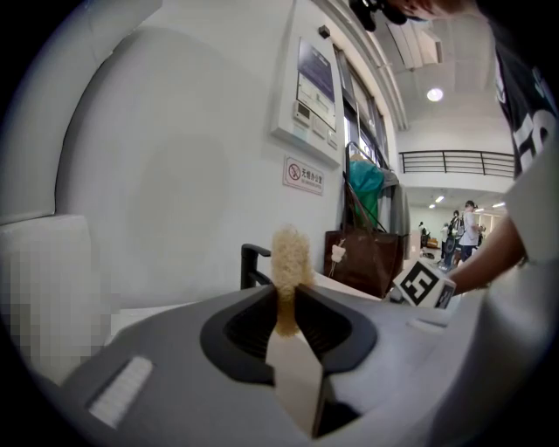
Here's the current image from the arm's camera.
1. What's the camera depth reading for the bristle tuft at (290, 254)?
That's 108 mm.
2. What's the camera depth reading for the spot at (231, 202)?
That's 355 mm.
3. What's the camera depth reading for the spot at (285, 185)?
That's 472 mm.
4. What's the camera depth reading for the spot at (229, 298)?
That's 81 mm.
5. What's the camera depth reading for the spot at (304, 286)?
That's 100 mm.
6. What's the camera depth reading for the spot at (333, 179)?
That's 642 mm.
